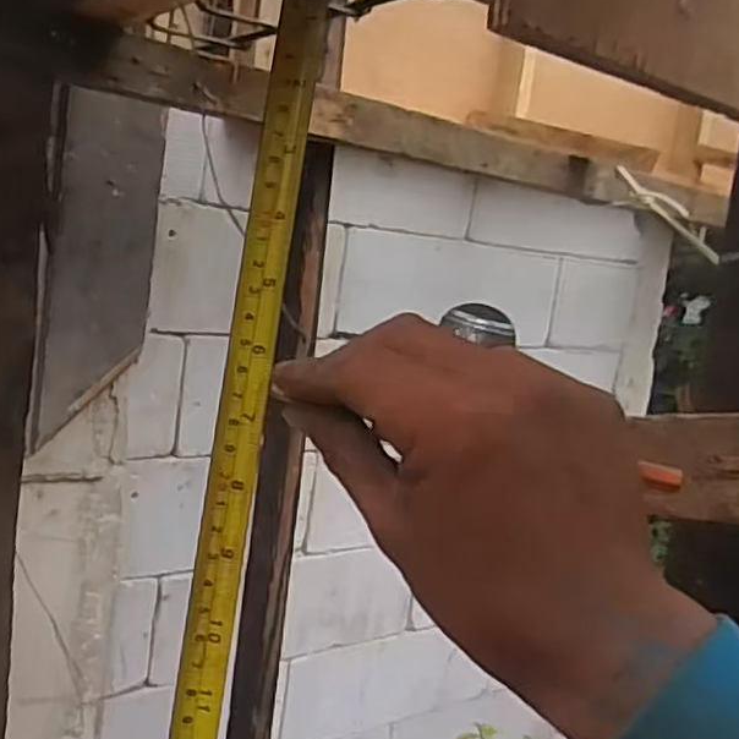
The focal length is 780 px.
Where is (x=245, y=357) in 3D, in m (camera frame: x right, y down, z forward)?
(-0.049, -0.005, 0.289)

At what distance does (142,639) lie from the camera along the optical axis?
3.978 feet

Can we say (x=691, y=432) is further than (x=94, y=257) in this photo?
No

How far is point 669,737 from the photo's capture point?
0.21m

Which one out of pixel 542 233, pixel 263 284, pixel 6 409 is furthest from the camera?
pixel 542 233

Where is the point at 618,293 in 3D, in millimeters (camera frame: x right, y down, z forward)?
(515, -173, 1889)

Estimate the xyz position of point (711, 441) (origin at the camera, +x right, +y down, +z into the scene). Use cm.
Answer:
(21.6, 4.6, 58.8)

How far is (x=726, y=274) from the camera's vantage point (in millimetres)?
698

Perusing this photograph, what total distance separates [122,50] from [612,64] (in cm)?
61.2

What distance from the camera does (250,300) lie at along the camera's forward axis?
289 millimetres

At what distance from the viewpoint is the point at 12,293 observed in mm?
238

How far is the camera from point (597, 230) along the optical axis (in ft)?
5.92

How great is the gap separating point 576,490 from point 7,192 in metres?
0.19

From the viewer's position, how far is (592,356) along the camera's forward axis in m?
1.87

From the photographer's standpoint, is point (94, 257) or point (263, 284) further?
point (94, 257)

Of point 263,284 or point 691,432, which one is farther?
point 691,432

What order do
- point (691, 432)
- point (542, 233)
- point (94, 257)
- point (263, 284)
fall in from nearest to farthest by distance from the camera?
point (263, 284) → point (691, 432) → point (94, 257) → point (542, 233)

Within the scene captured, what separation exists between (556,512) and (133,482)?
103.3cm

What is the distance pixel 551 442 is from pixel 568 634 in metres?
0.05

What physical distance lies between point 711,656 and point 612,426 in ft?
0.21

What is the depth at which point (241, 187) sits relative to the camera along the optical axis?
1165 mm

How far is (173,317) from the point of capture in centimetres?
114.6

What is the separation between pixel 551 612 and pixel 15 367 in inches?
6.95
